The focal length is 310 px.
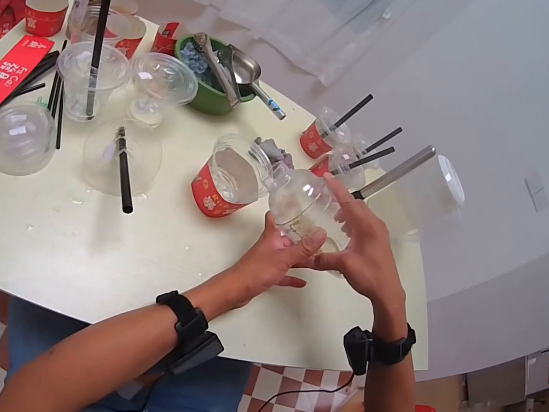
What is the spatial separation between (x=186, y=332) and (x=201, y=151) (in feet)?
0.982

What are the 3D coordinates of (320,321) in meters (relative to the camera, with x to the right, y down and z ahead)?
(0.086, 0.193, 0.498)

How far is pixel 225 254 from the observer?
0.435 meters

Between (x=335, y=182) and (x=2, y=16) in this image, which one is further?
(x=2, y=16)

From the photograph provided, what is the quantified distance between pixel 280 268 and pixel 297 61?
143.0 cm

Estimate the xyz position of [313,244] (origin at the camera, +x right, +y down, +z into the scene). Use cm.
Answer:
(4.7, 4.4, 36.4)

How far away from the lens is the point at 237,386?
22.89 inches

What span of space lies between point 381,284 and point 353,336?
0.080 metres

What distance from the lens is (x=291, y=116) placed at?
2.346 ft

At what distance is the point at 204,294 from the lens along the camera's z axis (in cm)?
31.5

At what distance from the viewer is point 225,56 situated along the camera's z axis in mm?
551

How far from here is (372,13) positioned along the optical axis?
1301 millimetres

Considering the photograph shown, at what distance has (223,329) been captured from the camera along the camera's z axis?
381 mm

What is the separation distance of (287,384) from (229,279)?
1243 mm

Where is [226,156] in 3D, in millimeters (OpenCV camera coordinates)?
(-73, -76, 461)

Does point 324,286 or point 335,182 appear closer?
point 335,182

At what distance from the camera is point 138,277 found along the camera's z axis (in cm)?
33.7

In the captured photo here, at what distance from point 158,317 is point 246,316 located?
15.8 cm

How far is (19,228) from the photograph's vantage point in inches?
10.07

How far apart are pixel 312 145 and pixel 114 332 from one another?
544 millimetres
